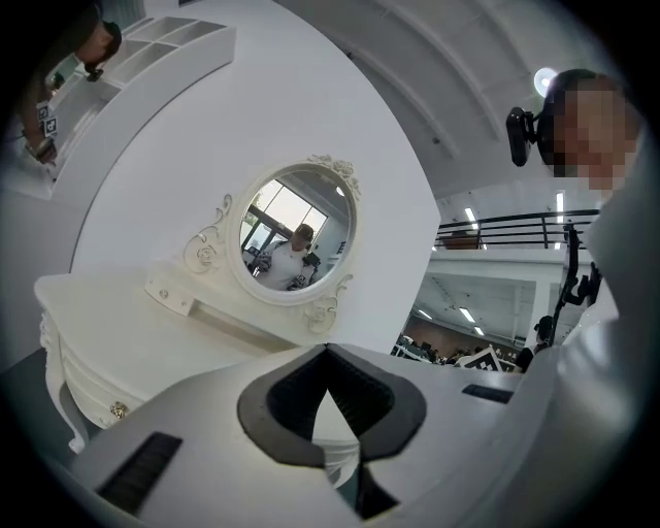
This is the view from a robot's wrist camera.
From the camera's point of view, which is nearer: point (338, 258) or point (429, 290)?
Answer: Point (338, 258).
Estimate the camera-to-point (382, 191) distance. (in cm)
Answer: 79.0cm.
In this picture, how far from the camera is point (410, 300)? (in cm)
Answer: 98.6cm.
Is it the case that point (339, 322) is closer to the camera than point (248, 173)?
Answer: Nope.
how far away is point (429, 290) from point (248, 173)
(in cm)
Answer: 487.1cm.
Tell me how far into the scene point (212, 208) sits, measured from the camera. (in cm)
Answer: 46.9cm.
